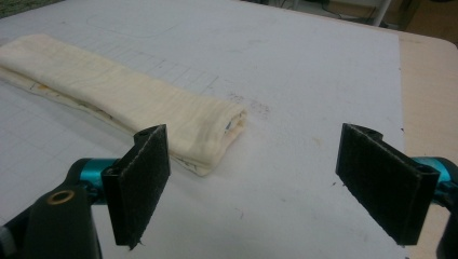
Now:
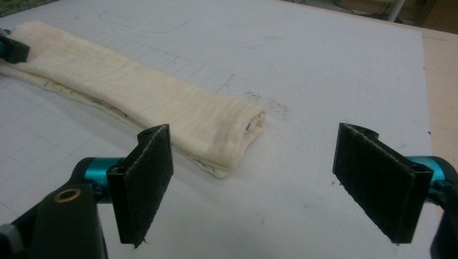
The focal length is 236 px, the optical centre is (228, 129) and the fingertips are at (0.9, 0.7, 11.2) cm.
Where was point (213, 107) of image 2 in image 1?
[196, 108]
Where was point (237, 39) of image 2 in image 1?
[222, 43]
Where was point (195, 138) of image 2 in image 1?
[178, 137]
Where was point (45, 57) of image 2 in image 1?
[33, 60]
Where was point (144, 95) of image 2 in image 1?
[129, 97]
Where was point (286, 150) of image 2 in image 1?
[266, 148]
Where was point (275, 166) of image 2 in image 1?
[256, 164]
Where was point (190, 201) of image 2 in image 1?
[173, 198]
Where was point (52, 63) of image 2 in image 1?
[39, 65]
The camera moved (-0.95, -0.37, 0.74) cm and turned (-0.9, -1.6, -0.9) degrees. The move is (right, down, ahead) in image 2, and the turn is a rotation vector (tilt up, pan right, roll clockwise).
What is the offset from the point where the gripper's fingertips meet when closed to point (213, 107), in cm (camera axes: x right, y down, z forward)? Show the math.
In image 1: (196, 108)
Lens distortion: small
Without the rotation = (196, 108) rotated by (0.9, 1.6, 0.9) degrees = (203, 104)
Parallax in x = 203 - 213 = -10 px
Pixels from centre = 203 - 228 = -25 px
Depth = (focal length * move right - pixels from centre * move ahead) / parallax = (236 * (-0.95) - (-25) * 0.74) / (-10) = (-224.2 - (-18.5)) / (-10) = -205.7 / (-10) = 20.6 cm
Right of the camera = (x - centre x) * depth / focal length = (213 - 228) * 20.6 / 236 = -1.3 cm
Down from the camera = (y - centre y) * depth / focal length = (107 - 129) * 20.6 / 236 = -1.9 cm
Offset = (right, down, depth) - fingertips = (-1.3, -1.9, 20.6) - (0.9, 0.7, 11.2) = (-2.2, -2.6, 9.4) cm
Is that point where the fingertips would close? no
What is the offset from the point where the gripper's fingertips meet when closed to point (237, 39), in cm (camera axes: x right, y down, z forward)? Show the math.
In image 1: (222, 43)
Lens distortion: small
Without the rotation = (222, 43) rotated by (0.9, 1.6, 0.9) degrees = (230, 39)
Parallax in x = 230 - 237 = -7 px, too small to triangulate
Depth by eye ≈ 33.0 cm
Right of the camera = (x - centre x) * depth / focal length = (237 - 228) * 33.0 / 236 = 1.3 cm
Down from the camera = (y - centre y) * depth / focal length = (39 - 129) * 33.0 / 236 = -12.6 cm
Offset = (right, down, depth) - fingertips = (1.3, -12.6, 33.0) - (0.9, 0.7, 11.2) = (0.4, -13.3, 21.8) cm
Is that point where the fingertips would close? no
